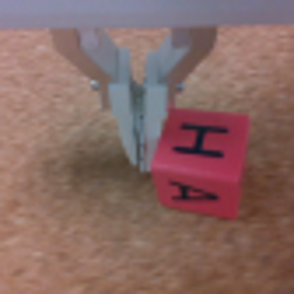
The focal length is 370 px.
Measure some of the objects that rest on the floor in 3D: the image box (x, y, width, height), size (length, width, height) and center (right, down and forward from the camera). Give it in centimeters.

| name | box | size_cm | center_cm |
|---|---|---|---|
| red letter cube | [150, 108, 98, 109] | [3.6, 3.0, 4.0] | [2.5, 0.9, 16.3] |

